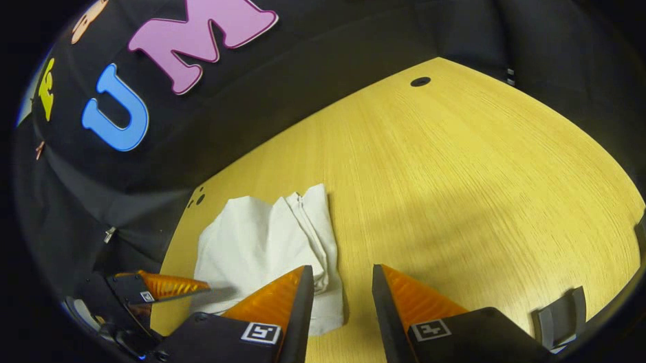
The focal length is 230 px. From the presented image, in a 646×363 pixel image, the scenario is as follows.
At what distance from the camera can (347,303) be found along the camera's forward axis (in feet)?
0.745

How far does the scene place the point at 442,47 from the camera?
49.2cm

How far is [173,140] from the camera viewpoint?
2.088ft

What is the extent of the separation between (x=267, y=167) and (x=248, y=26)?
17.69 inches

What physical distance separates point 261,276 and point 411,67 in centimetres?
73.2

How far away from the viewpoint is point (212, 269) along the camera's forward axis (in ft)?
1.046

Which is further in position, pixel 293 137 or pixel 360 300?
pixel 293 137

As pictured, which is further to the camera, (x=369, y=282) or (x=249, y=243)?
(x=249, y=243)

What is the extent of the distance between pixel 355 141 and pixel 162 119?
0.620 m

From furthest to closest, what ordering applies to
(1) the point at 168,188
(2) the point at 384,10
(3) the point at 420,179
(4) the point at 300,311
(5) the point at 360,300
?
(1) the point at 168,188 > (2) the point at 384,10 > (3) the point at 420,179 > (5) the point at 360,300 > (4) the point at 300,311

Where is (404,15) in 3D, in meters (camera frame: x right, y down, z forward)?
(0.212, -0.517, 0.406)

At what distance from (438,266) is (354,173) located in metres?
0.236

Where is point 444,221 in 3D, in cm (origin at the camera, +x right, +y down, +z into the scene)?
(14.5, 5.5, 23.1)

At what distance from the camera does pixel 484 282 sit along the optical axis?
0.503 feet

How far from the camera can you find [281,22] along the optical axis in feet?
1.336

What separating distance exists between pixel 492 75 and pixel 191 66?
3.077 feet

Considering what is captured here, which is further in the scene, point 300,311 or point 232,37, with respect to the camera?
point 232,37

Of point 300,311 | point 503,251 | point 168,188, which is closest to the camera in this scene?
point 300,311

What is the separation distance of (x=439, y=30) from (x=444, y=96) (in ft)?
1.040

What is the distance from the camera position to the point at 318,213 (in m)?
0.322

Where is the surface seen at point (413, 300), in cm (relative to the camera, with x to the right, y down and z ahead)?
(4.5, 7.2, 9.2)

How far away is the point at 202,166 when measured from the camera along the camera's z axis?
0.776 m

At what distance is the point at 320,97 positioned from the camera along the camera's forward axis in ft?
2.077
